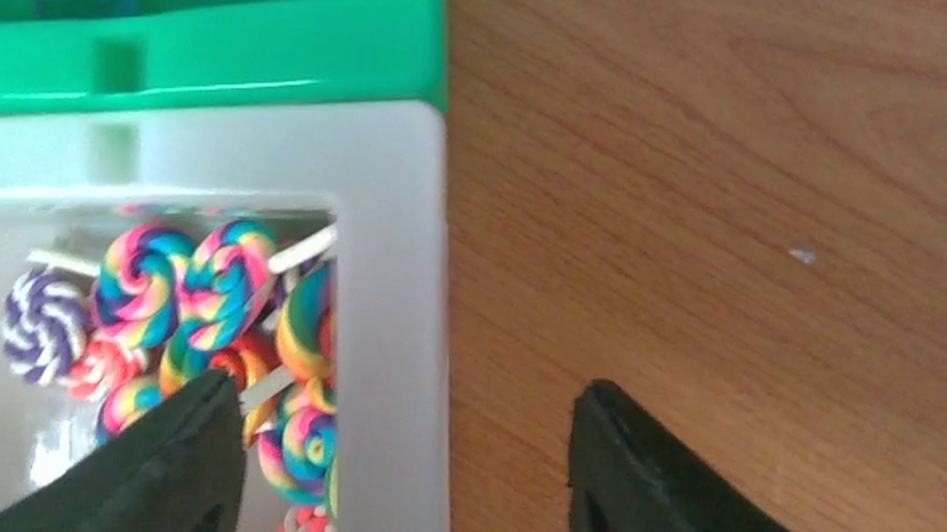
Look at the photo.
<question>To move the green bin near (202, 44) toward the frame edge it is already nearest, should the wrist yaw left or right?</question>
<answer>right</answer>
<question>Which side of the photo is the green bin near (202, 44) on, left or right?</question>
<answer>left</answer>
